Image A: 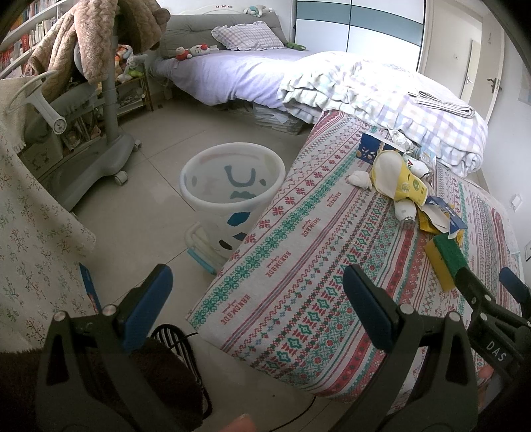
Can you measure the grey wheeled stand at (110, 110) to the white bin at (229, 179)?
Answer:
803 millimeters
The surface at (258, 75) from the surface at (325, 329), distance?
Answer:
883 millimeters
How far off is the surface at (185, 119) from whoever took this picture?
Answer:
1198 millimeters
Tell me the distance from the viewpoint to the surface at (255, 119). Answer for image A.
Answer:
1082 millimeters
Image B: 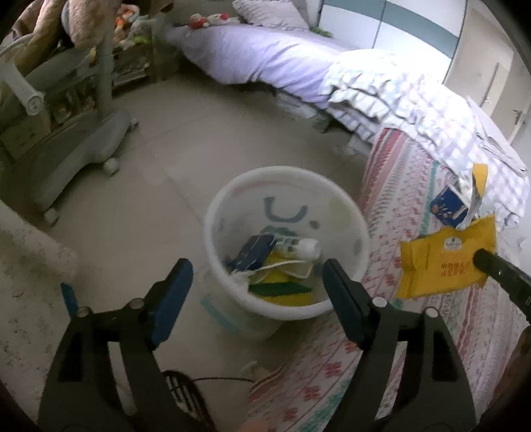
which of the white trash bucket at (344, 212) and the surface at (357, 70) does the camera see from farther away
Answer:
The surface at (357, 70)
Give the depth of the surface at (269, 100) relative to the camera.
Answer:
996 millimeters
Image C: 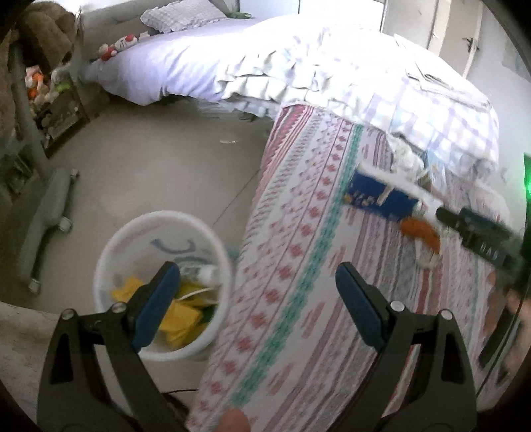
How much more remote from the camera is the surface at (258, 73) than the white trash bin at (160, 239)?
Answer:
63 millimeters
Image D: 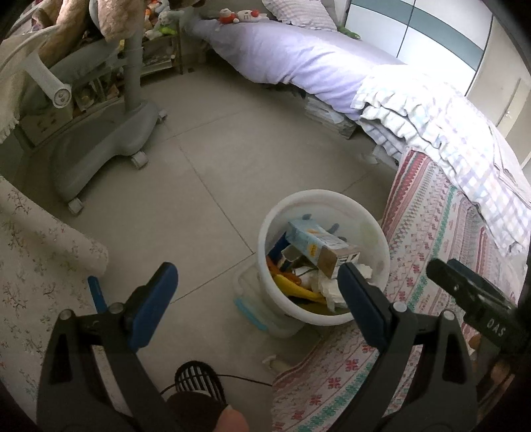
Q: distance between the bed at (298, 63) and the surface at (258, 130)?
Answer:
335 millimeters
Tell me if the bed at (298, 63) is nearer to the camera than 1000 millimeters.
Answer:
Yes
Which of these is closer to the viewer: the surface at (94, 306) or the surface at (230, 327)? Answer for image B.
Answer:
The surface at (230, 327)
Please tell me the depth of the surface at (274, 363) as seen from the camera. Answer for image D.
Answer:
367 millimeters
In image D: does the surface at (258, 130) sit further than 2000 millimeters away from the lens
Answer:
No
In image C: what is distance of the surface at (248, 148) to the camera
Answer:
760 millimeters
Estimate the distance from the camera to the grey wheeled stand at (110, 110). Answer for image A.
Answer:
706 millimeters
